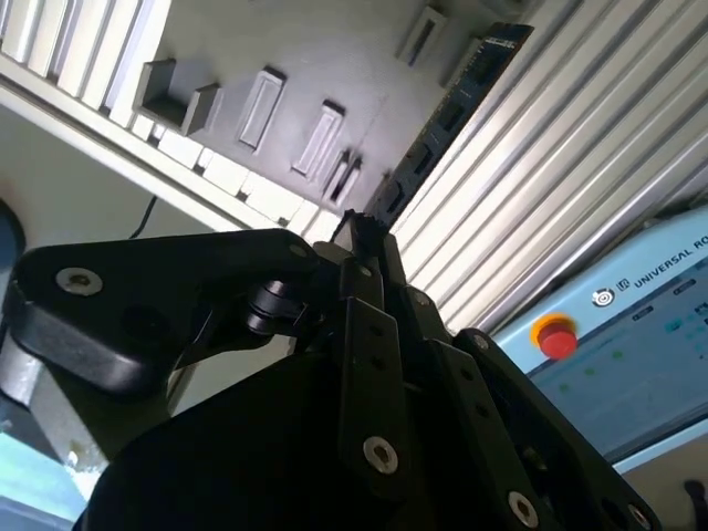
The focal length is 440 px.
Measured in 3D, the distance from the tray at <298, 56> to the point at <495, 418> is 287 mm.
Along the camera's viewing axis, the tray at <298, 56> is 302 mm out.
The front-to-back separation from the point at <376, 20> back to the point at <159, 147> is 53 mm.
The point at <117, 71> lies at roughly 318 mm from the camera.
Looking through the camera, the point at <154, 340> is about 68 mm away.
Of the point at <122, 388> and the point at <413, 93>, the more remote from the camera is the point at <413, 93>.
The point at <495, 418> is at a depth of 81 mm.
